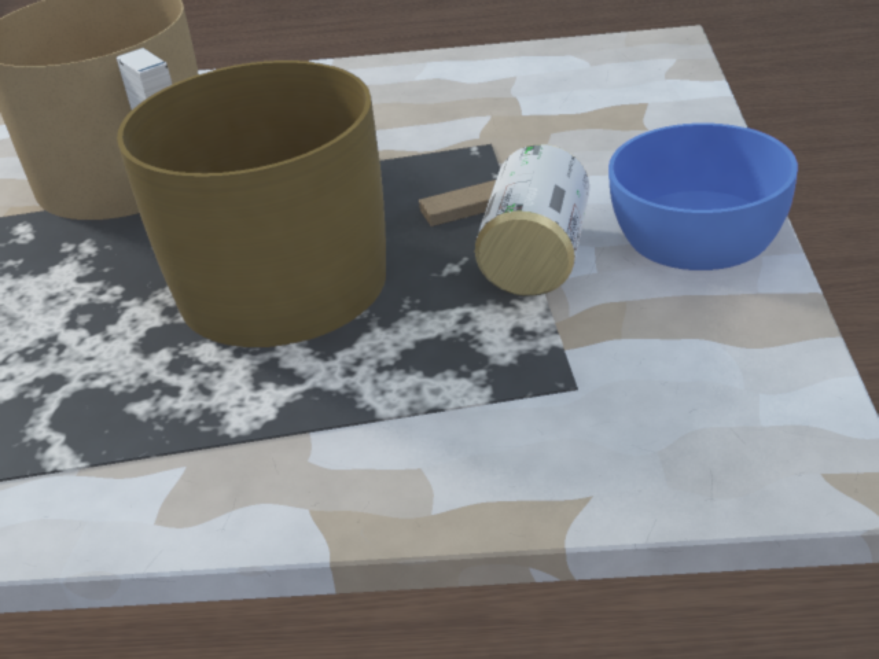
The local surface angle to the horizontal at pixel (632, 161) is 85°.
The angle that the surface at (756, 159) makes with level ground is 83°.
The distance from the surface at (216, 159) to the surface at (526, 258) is 10.7 inches.
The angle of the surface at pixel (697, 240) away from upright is 9°.
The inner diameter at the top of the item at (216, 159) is 6.9 inches.
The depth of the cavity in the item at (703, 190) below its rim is 2.2 inches.
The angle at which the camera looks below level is 36°.
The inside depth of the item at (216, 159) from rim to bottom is 5.6 inches.
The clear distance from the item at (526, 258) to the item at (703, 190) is 0.6 inches.
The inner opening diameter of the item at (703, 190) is 5.3 inches.
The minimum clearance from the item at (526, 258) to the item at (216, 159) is 2.8 inches.
